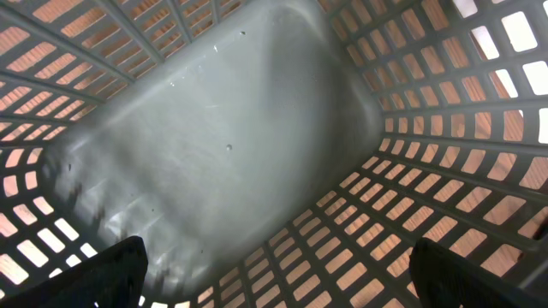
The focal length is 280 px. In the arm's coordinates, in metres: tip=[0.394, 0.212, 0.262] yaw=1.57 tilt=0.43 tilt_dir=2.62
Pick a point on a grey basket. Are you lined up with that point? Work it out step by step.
Grey basket: at (223, 145)
Where the gripper would land: (229, 164)
Error right in the image ≈ -0.007 m
Error up in the image ≈ 0.023 m
Image right, in the arm's axes = (cos(yaw), sin(yaw)) = (cos(1.57), sin(1.57)) = (0.001, 1.000)
Image up, in the arm's axes = (-sin(yaw), cos(yaw)) = (-1.000, 0.001)
Move = error right × image right + error up × image up = -0.007 × (0.001, 1.000) + 0.023 × (-1.000, 0.001) = (-0.023, -0.007) m
New position = tip + move = (0.394, 0.212) + (-0.023, -0.007) = (0.371, 0.205) m
Distance to move = √((-0.023)² + (-0.007)²) = 0.024 m
Lined up (within 0.02 m)? 0.024 ≥ 0.02, so no
